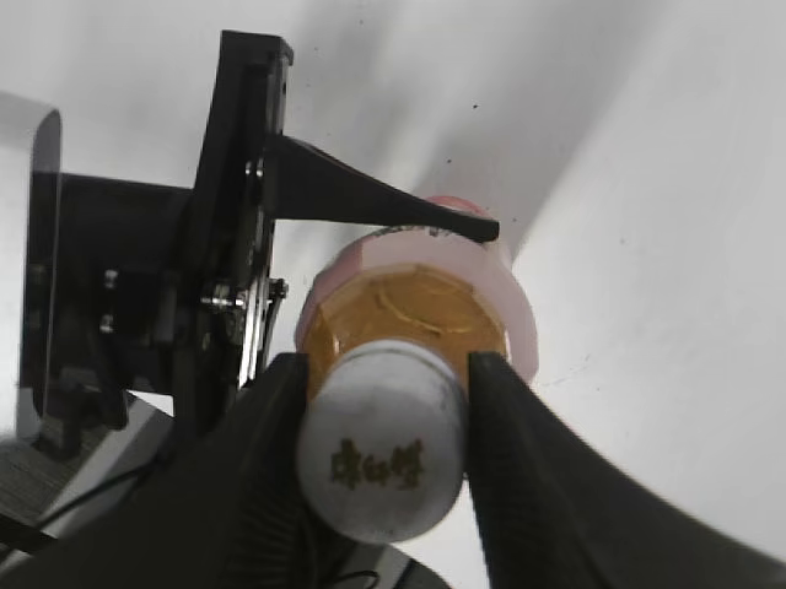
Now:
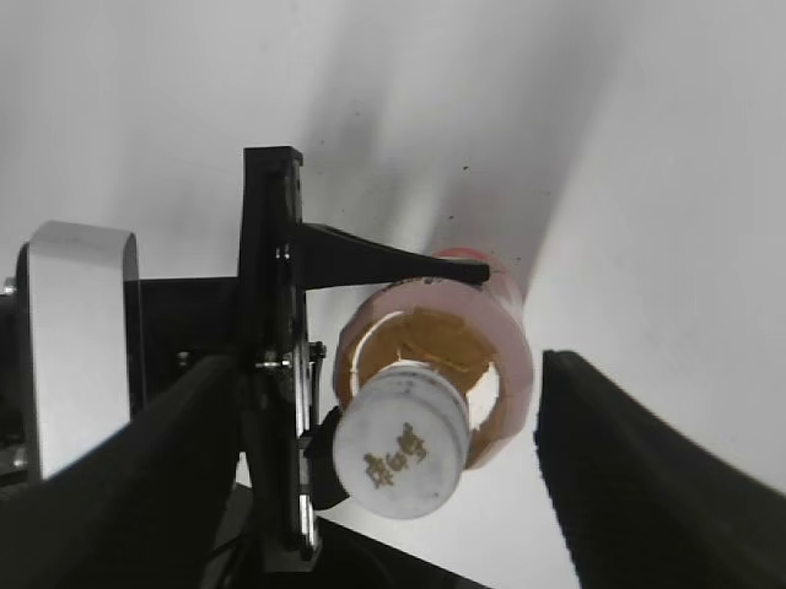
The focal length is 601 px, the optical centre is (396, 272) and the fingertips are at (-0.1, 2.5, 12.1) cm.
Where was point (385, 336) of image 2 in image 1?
[373, 294]
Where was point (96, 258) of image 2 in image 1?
[3, 134]
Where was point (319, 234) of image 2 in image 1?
[303, 153]
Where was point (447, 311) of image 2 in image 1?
[453, 273]
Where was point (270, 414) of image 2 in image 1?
[211, 355]
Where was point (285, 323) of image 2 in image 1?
[245, 253]
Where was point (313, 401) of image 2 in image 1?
[264, 346]
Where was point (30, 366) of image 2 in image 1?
out of view
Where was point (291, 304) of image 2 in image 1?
[256, 232]
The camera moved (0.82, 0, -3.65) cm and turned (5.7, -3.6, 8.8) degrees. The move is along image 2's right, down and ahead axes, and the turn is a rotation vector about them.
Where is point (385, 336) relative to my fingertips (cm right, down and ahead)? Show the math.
In image 1: (373, 294)
Lens distortion: small
With the camera's turn undone = (373, 294) rotated by (-5.7, 3.6, -8.8) degrees = (419, 354)
Shift in x = 419 − 385 = 34 px
Pixels from centre = 419 − 396 = 23 px
Depth = (focal length × move right − pixels from centre × move ahead) / shift = (601 × 0.82 − 23 × (-3.65)) / 34 = (492.82 − (-83.95)) / 34 = 576.77 / 34 = 17.0 cm
Right of the camera = (x − centre x) × depth / focal length = (385 − 396) × 17.0 / 601 = -0.3 cm
Down from the camera = (y − centre y) × depth / focal length = (336 − 272) × 17.0 / 601 = 1.8 cm
From the fingertips = (right, down, depth) − fingertips = (-0.3, 1.8, 17.0) − (-0.1, 2.5, 12.1) = (-0.2, -0.7, 4.9) cm
Between the fingers? no
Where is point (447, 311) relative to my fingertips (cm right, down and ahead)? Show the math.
In image 1: (453, 273)
Lens distortion: small
With the camera's turn undone = (453, 273) rotated by (-5.7, 3.6, -8.8) degrees = (496, 321)
Shift in x = 496 − 447 = 49 px
Pixels from centre = 496 − 396 = 100 px
Depth = (focal length × move right − pixels from centre × move ahead) / shift = (601 × 0.82 − 100 × (-3.65)) / 49 = (492.82 − (-365)) / 49 = 857.82 / 49 = 17.5 cm
Right of the camera = (x − centre x) × depth / focal length = (447 − 396) × 17.5 / 601 = 1.5 cm
Down from the camera = (y − centre y) × depth / focal length = (311 − 272) × 17.5 / 601 = 1.1 cm
From the fingertips = (right, down, depth) − fingertips = (1.5, 1.1, 17.5) − (-0.1, 2.5, 12.1) = (1.6, -1.4, 5.4) cm
Between the fingers? no
